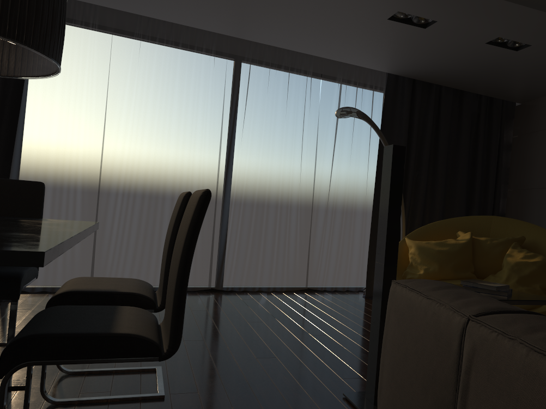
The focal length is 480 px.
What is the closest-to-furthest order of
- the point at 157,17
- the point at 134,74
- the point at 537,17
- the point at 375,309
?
the point at 375,309, the point at 537,17, the point at 157,17, the point at 134,74

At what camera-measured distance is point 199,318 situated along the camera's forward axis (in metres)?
3.88

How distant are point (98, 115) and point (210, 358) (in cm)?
276

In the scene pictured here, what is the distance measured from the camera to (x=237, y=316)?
13.3 ft

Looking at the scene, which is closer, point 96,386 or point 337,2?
point 96,386

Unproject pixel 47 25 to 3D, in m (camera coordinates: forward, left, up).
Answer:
(1.88, 0.83, 0.67)

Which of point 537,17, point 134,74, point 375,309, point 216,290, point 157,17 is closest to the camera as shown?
point 375,309

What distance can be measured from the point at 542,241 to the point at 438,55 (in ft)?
6.47

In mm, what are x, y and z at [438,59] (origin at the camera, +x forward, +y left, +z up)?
(4543, -1626, 1425)

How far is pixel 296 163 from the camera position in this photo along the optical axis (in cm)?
535

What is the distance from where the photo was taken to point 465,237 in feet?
13.0

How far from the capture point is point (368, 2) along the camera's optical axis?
11.5 ft

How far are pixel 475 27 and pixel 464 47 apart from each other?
1.53 ft

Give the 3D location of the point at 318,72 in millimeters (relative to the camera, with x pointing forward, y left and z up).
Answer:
(5413, -519, 1500)

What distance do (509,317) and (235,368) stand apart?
6.01 feet

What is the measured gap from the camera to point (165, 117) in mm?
4842

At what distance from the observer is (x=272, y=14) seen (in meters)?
3.94

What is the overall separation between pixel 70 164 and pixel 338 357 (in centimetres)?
306

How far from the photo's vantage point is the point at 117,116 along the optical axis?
15.5 ft

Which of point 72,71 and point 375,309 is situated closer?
point 375,309

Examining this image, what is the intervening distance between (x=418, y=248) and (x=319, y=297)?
5.05 feet

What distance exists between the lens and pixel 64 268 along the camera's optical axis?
461 centimetres

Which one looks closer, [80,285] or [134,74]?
[80,285]
